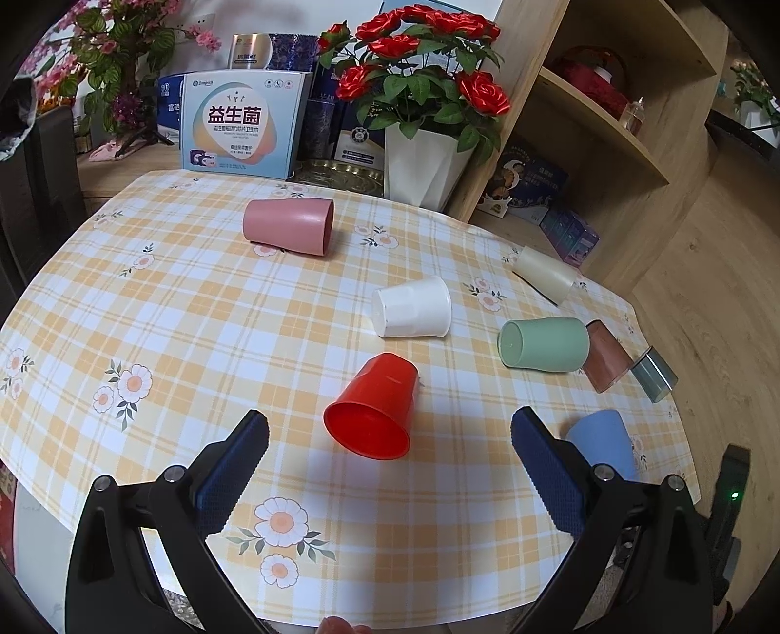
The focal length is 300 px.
Which way could the pink cup at (299, 225) slide in the image and risk hitting the green cup at (551, 344), left or right?
right
From the camera's view, which of the two is not the rightmost: the green cup at (551, 344) or the red cup at (369, 419)?
the red cup
